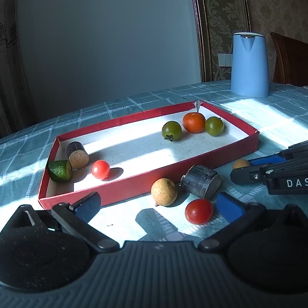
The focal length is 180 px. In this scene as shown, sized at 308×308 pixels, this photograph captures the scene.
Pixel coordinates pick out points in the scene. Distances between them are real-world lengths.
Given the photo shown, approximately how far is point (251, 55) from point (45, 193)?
2.150 feet

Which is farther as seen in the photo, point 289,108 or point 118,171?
point 289,108

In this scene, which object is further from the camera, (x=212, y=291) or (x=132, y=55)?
(x=132, y=55)

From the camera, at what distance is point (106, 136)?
1.134ft

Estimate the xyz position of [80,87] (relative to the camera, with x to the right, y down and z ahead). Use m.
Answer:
(-0.513, -0.454, 1.090)

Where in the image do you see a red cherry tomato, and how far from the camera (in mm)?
[199,211], 155 mm

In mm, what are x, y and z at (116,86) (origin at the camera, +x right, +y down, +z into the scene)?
(-258, -459, 1122)

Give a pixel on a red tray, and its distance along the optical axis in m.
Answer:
(125, 184), 0.190 m

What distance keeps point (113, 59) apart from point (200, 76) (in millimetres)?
581

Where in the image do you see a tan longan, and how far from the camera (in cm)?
(164, 192), 18.0 cm

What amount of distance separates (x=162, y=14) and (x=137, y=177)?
3.827 ft

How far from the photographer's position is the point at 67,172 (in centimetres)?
23.3

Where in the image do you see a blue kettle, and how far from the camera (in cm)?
[250,64], 47.6 cm

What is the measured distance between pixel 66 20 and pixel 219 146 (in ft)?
4.108

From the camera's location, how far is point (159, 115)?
1.230ft

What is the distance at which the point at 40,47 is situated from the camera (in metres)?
0.877

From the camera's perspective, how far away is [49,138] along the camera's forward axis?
16.01 inches

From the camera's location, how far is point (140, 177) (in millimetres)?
191

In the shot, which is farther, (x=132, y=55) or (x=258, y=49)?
(x=132, y=55)

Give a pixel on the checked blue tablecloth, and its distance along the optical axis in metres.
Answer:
(281, 111), 0.382 metres

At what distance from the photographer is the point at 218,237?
63mm

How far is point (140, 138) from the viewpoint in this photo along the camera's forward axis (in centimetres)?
32.9
